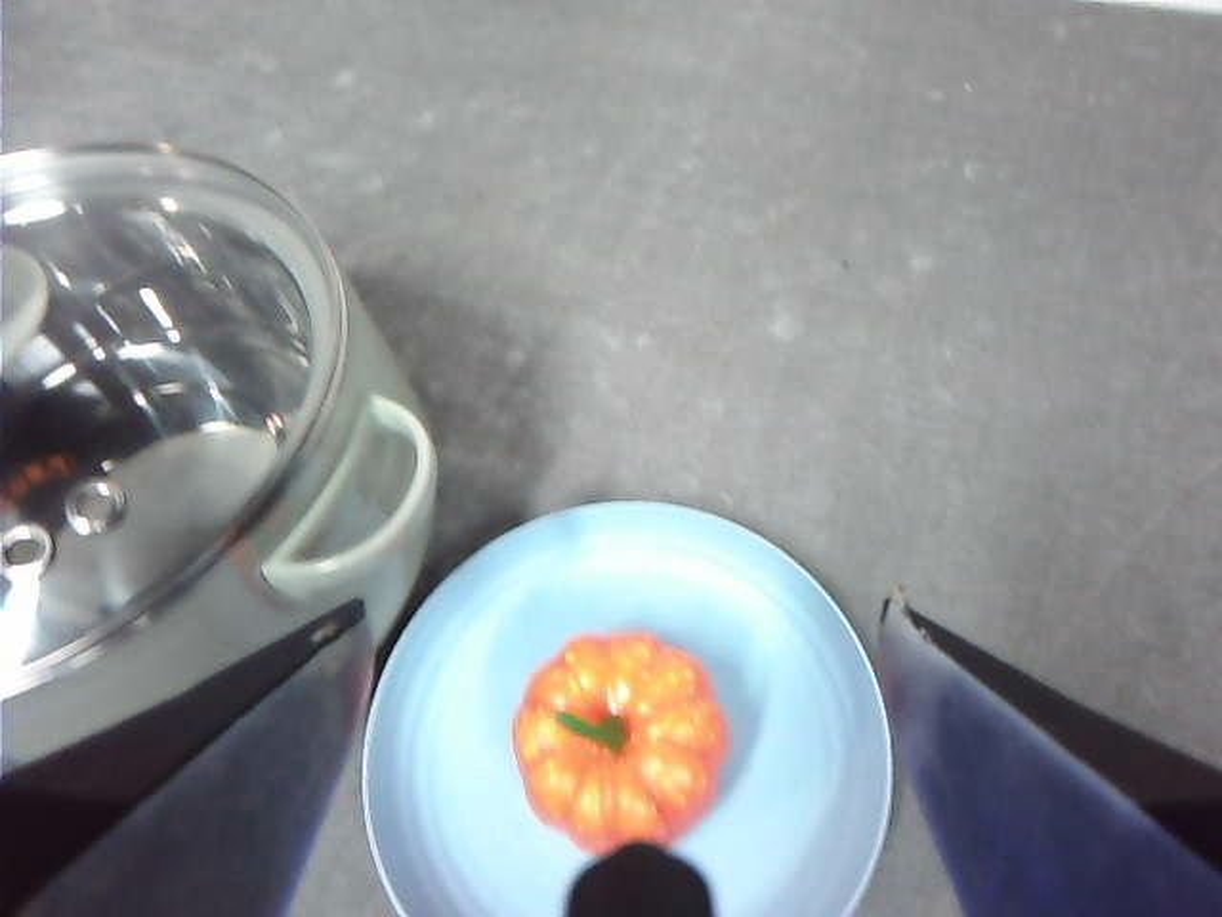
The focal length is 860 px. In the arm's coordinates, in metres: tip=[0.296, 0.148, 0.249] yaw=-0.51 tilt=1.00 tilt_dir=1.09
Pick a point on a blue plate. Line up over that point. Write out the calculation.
Blue plate: at (787, 841)
Going straight down, the gripper lands at: (645, 891)
Error right in the picture ≈ 0.054 m
Error up in the picture ≈ 0.016 m
Picture right, in the arm's axes = (cos(yaw), sin(yaw)) = (cos(-0.51), sin(-0.51)) = (0.873, -0.488)
Picture up, in the arm's axes = (-sin(yaw), cos(yaw)) = (0.488, 0.873)
Move = error right × picture right + error up × picture up = 0.054 × (0.873, -0.488) + 0.016 × (0.488, 0.873) = (0.055, -0.012) m
New position = tip + move = (0.296, 0.148) + (0.055, -0.012) = (0.351, 0.136) m
Length of the move = √(0.055² + (-0.012)²) = 0.056 m
Lined up before moving (within 0.02 m)? 0.056 ≥ 0.02, so no
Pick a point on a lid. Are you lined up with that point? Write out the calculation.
Lid: at (172, 333)
Going straight down, the gripper lands at: (645, 891)
Error right in the picture ≈ -0.212 m
Error up in the picture ≈ 0.215 m
Picture right, in the arm's axes = (cos(yaw), sin(yaw)) = (cos(-0.51), sin(-0.51)) = (0.873, -0.488)
Picture up, in the arm's axes = (-sin(yaw), cos(yaw)) = (0.488, 0.873)
Move = error right × picture right + error up × picture up = -0.212 × (0.873, -0.488) + 0.215 × (0.488, 0.873) = (-0.080, 0.291) m
New position = tip + move = (0.296, 0.148) + (-0.080, 0.291) = (0.216, 0.439) m
Length of the move = √((-0.080)² + 0.291²) = 0.302 m
Lined up (within 0.02 m)? 0.302 ≥ 0.02, so no
